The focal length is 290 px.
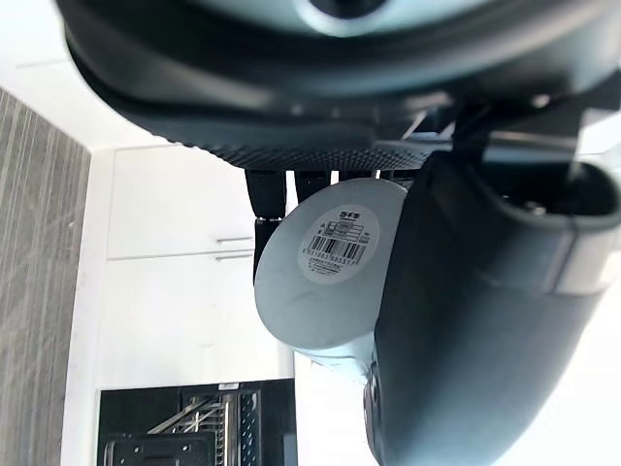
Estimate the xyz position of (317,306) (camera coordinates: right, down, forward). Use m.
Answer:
(-0.002, 0.017, 0.087)

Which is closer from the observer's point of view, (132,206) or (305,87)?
(305,87)

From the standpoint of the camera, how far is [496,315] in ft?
0.14

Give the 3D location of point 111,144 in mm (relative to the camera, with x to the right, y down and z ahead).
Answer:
(-715, -349, 959)

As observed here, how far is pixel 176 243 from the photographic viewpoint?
3.005 ft

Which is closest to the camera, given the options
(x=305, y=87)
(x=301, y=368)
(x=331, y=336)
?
(x=305, y=87)

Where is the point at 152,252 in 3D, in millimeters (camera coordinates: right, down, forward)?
(-544, 13, 910)

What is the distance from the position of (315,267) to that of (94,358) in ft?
3.55

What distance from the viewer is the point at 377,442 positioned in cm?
7.0

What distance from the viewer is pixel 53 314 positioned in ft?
2.86

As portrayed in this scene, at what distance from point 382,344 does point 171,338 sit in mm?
974

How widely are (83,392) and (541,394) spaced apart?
1169 mm

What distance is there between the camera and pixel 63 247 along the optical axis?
0.92 metres

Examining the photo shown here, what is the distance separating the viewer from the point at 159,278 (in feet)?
2.95

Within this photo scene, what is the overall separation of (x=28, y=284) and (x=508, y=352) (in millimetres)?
1170

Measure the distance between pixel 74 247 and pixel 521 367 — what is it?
120.5cm

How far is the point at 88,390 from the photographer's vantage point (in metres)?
0.85

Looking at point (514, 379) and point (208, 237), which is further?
point (208, 237)

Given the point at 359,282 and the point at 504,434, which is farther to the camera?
the point at 359,282

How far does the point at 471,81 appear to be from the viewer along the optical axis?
41 mm

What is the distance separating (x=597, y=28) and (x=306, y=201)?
0.09 metres

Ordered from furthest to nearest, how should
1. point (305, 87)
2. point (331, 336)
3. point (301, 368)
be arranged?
point (301, 368), point (331, 336), point (305, 87)

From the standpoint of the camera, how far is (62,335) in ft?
2.86
